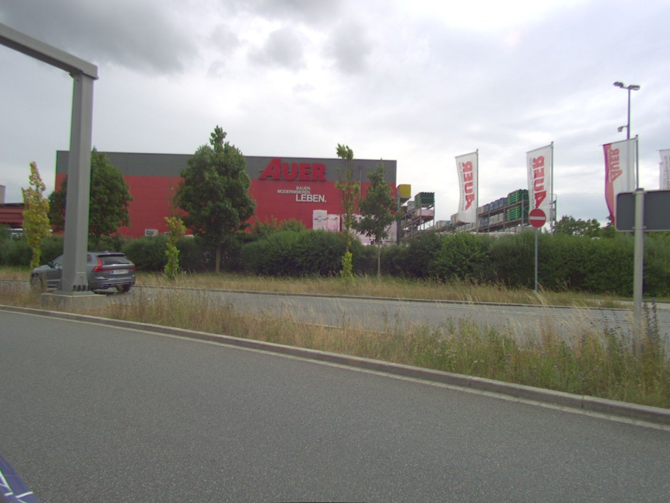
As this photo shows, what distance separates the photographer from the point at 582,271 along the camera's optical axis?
17.2 metres

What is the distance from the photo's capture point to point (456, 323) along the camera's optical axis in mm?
9444

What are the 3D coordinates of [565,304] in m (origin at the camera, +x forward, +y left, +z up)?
(12.19, -6.60, -1.48)

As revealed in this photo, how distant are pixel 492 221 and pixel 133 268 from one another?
96.3 ft

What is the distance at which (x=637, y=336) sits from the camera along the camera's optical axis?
5405 mm

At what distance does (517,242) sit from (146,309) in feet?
51.7

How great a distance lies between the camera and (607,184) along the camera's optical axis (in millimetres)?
21307

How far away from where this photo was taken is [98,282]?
1456 centimetres

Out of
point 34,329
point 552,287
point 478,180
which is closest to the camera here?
point 34,329

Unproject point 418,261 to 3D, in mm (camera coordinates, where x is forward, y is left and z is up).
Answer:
(22835, -4505, -527)

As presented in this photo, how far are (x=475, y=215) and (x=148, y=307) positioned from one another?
1925 cm

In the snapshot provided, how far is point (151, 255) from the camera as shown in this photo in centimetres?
2953

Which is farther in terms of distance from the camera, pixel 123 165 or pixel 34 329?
pixel 123 165

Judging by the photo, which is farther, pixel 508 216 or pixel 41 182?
pixel 508 216

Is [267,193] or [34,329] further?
[267,193]

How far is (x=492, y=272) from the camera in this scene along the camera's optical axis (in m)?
19.2

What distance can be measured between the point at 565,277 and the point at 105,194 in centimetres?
3015

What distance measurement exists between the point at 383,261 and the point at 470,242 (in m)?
6.03

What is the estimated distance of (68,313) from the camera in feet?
32.5

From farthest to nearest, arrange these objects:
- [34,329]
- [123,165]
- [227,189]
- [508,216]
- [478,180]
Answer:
[123,165] > [508,216] > [227,189] > [478,180] > [34,329]

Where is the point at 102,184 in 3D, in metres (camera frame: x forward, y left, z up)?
(30.67, 17.36, 4.89)

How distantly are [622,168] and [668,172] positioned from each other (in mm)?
3377

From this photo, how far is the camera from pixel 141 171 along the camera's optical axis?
42.3 meters
